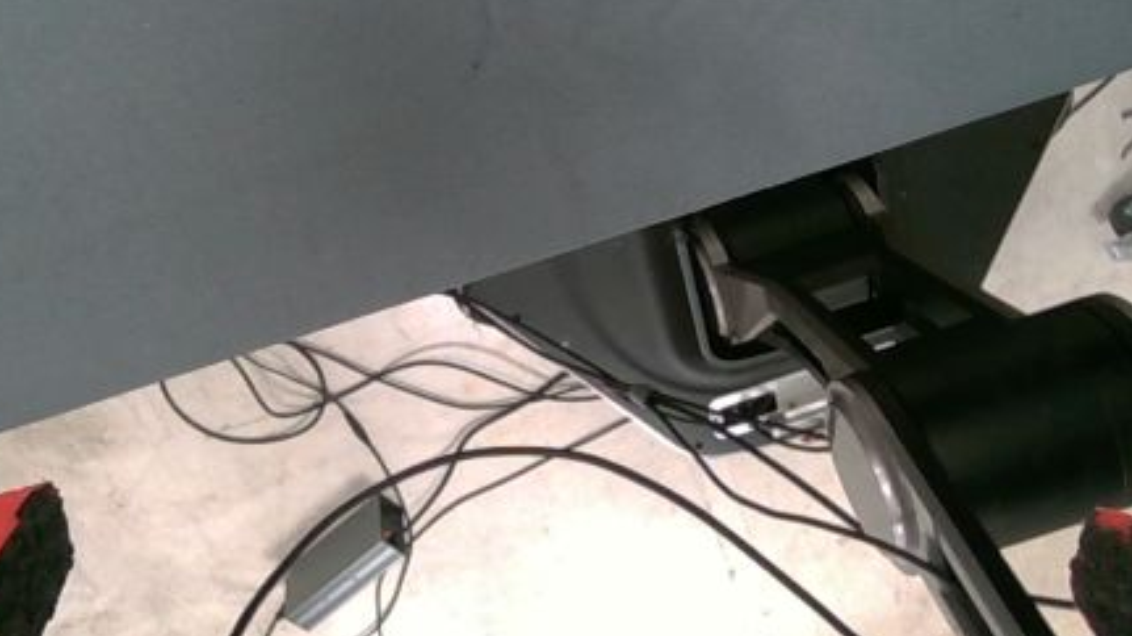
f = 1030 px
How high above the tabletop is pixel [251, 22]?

0.0 in

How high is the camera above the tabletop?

10.5 in

